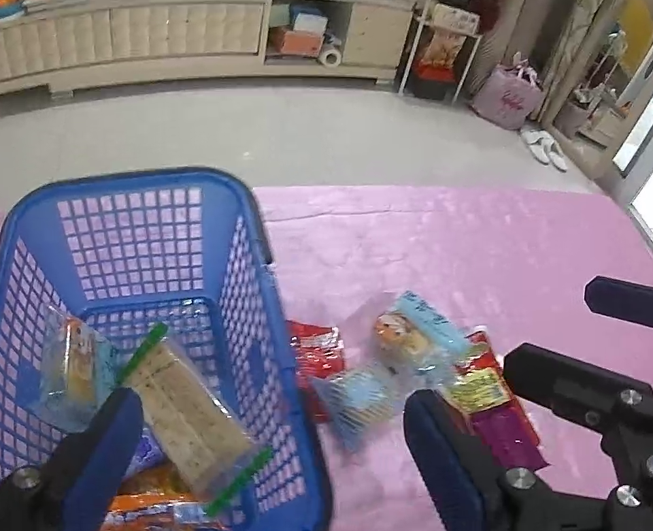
| the surface at (x=168, y=321) z-depth (centimeters) | 34.2 |
| the surface at (x=417, y=229) camera distance (centimeters) | 48.8 |
| depth to the surface at (x=208, y=188) (centimeters) | 29.2 |
| distance from camera to the surface at (x=464, y=61) (centimeters) | 162.2 |
| depth of the surface at (x=527, y=73) (centimeters) | 158.9 |
| the surface at (x=361, y=32) camera range (centimeters) | 144.9 |
| camera range to the surface at (x=172, y=162) (centimeters) | 111.9 |
